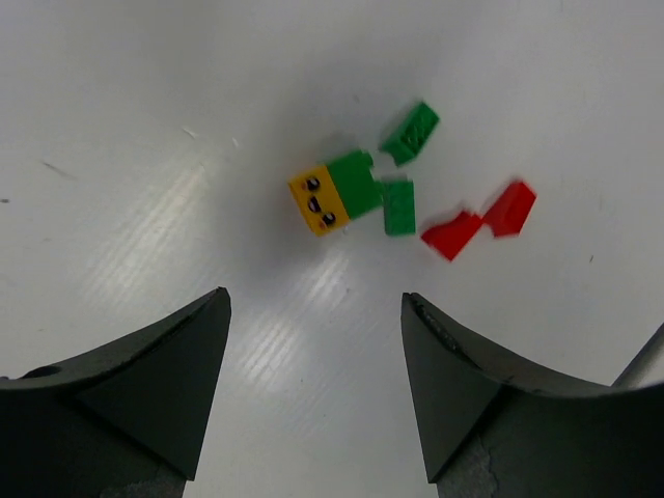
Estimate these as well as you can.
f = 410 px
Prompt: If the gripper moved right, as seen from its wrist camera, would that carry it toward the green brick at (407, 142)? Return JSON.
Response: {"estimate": "yes"}

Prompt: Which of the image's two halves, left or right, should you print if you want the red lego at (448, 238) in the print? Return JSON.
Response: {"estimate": "right"}

